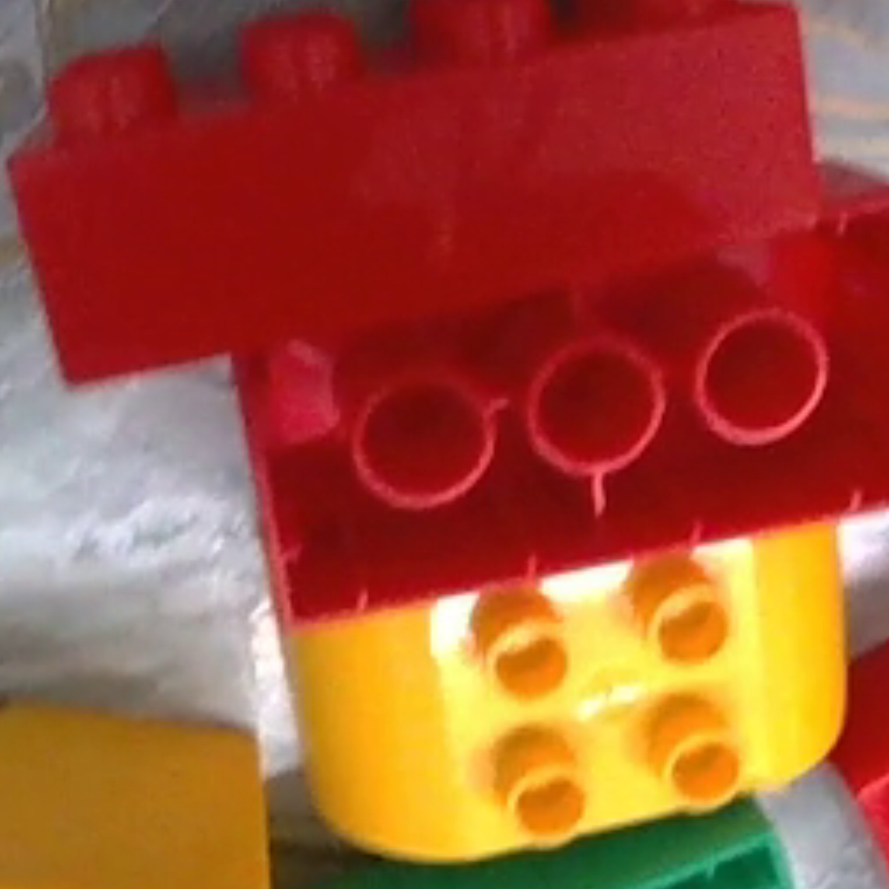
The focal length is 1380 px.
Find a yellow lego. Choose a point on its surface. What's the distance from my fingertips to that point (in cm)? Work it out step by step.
Where the fingertips would meet: at (474, 819), depth: about 9.3 cm
Yellow lego: at (614, 694), depth: about 13.5 cm
Ahead = object depth - fingertip depth = 13.5 - 9.3 = 4.2 cm
Right of the fingertips: about 1.4 cm
Down from the fingertips: about 0.3 cm
Straight-line distance = sqrt(ahead^2 + right^2 + down^2) = sqrt(4.2^2 + 1.4^2 + 0.3^2) = 4.4 cm
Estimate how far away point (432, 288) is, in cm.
11.1
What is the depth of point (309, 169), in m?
0.107
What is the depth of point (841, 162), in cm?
14.8
